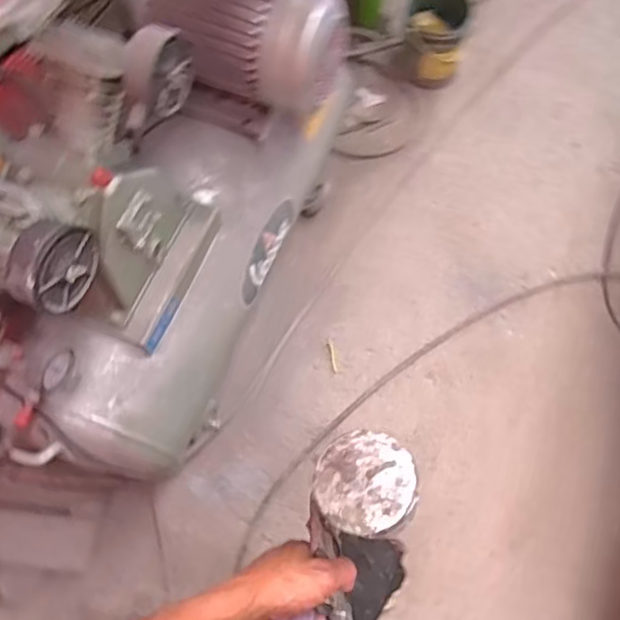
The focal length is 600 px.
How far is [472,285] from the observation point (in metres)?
1.39

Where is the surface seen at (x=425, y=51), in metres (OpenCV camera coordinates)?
(0.276, -0.615, 1.437)

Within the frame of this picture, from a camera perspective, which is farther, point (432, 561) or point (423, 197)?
point (423, 197)

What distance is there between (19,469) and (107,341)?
1.298ft

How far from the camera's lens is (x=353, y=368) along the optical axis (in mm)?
1324

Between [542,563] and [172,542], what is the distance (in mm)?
729

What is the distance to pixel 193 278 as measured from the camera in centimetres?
99.2

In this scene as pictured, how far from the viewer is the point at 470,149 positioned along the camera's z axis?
1.50 m

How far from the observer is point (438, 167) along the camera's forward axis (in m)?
1.49

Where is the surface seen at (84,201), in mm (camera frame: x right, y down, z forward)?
(-269, -130, 762)

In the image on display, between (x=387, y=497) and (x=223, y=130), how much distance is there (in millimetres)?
786

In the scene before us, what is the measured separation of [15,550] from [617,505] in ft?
3.95

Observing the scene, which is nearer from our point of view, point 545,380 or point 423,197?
point 545,380

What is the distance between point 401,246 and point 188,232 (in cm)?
60.1

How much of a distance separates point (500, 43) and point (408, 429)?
1.07m

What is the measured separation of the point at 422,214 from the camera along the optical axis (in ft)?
4.74

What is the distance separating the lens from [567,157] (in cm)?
148.2

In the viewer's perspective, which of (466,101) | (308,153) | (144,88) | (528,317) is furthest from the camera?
(466,101)

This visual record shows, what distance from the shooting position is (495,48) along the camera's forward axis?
1.60 meters

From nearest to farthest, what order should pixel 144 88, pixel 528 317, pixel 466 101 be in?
pixel 144 88 → pixel 528 317 → pixel 466 101

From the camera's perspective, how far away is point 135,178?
2.647 feet

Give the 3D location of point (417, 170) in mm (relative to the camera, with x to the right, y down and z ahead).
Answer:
(266, -344, 1481)

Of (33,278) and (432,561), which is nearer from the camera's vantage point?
(33,278)
